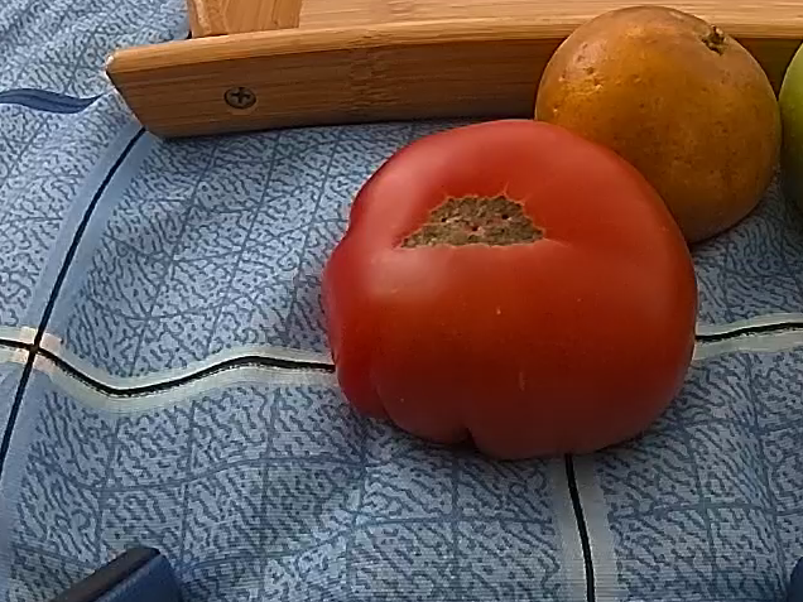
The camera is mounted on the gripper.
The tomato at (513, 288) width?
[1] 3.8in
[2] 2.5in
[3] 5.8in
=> [2] 2.5in
